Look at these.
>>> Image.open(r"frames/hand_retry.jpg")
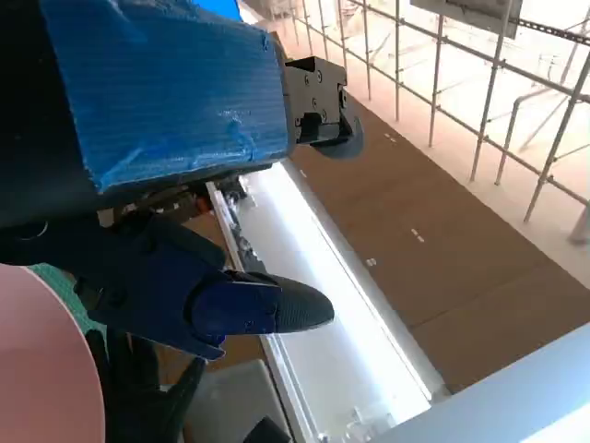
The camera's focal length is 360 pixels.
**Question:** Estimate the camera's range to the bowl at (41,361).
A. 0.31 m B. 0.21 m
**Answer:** A.

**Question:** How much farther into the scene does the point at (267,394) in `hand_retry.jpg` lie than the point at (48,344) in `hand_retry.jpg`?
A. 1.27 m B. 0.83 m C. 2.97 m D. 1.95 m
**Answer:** A.

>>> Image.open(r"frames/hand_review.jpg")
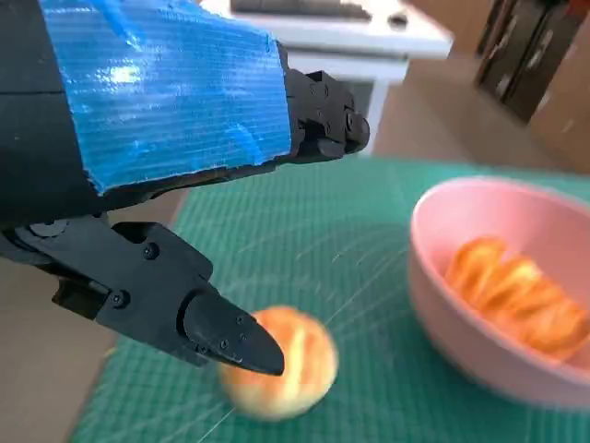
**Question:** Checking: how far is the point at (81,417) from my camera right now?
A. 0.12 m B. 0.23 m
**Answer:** B.

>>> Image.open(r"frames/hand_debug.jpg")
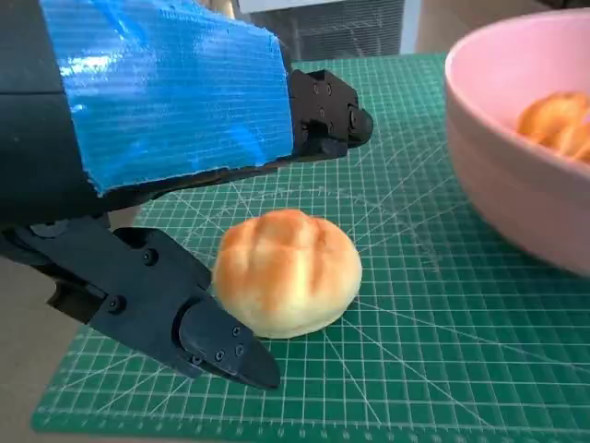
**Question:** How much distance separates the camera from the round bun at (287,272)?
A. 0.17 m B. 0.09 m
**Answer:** A.

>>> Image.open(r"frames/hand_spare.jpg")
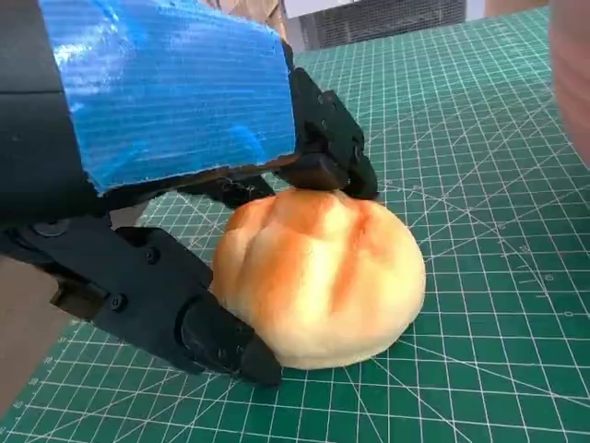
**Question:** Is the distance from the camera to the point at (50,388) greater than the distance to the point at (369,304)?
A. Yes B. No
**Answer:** A.

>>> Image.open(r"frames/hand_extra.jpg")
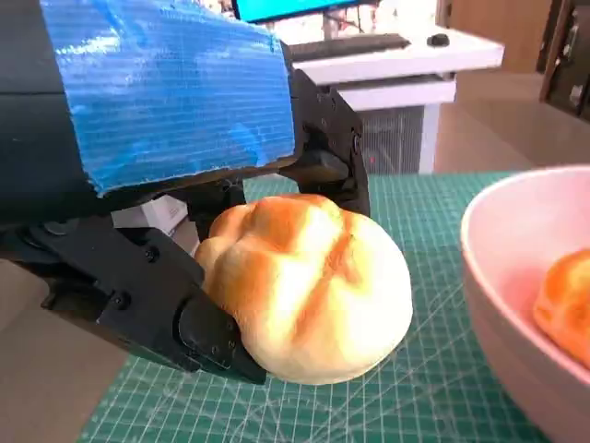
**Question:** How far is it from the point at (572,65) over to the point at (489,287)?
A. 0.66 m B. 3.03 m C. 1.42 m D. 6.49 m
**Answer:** B.

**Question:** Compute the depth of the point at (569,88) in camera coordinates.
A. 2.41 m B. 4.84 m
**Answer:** A.

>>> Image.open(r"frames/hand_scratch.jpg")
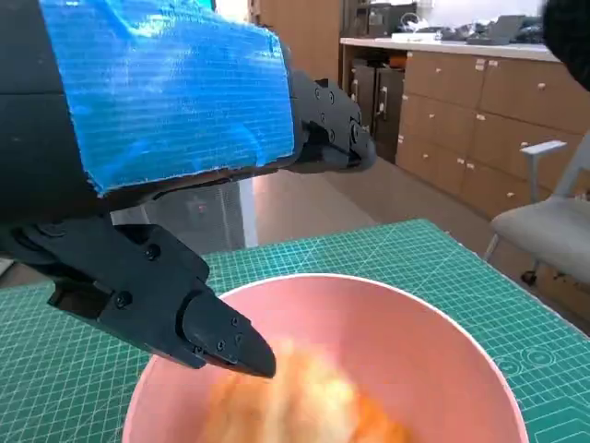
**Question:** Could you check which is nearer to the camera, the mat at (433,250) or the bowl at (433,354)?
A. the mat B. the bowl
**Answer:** B.

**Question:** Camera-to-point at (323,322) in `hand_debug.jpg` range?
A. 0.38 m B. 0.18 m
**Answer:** B.

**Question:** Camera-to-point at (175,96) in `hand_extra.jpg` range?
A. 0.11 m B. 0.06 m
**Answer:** B.

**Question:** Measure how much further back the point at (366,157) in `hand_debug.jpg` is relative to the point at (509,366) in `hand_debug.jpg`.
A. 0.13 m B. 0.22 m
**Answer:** A.

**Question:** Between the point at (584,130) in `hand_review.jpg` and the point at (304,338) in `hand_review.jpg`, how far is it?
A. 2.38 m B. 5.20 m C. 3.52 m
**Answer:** A.

